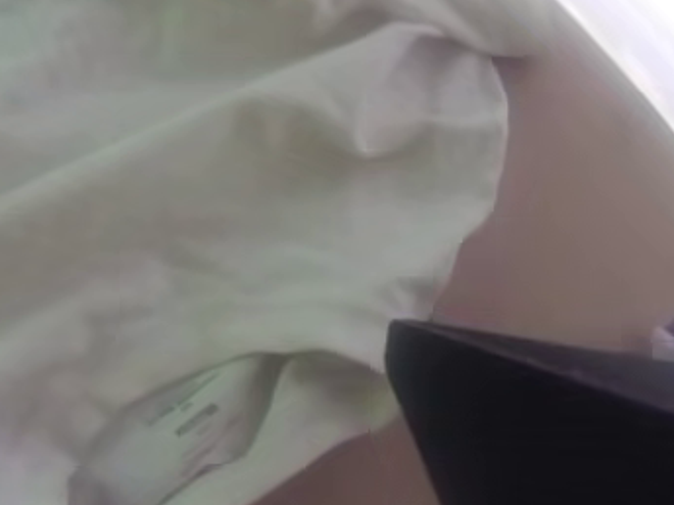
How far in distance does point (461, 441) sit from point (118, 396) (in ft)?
0.778

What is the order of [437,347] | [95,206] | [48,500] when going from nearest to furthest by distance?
[437,347]
[48,500]
[95,206]

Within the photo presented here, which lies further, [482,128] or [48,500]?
[482,128]

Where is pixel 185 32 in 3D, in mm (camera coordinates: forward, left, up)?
(351, 82, 122)

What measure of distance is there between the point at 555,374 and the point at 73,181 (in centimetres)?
28.6

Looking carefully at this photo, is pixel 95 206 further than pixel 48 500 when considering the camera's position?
Yes

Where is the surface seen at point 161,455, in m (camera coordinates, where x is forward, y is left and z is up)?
(0.294, 0.077, -0.095)

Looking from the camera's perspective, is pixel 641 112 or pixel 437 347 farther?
pixel 641 112

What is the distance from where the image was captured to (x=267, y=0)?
0.369 m

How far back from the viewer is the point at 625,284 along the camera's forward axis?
0.394m

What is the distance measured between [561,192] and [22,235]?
0.306 meters

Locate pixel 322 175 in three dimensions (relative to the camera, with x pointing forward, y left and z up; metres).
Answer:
(0.353, 0.008, 0.040)

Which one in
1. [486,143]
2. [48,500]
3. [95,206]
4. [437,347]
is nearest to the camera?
[437,347]

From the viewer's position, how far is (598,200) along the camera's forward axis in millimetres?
403

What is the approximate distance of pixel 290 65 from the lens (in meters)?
0.361

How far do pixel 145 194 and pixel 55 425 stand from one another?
0.122 meters

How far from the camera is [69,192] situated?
1.013 ft

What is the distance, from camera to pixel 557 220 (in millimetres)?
390

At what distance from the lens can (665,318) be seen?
1.305 feet

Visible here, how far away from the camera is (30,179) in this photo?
0.305 m

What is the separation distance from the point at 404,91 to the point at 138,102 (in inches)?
5.98

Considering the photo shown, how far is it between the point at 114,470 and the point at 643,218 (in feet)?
1.138

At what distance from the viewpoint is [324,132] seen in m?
0.356
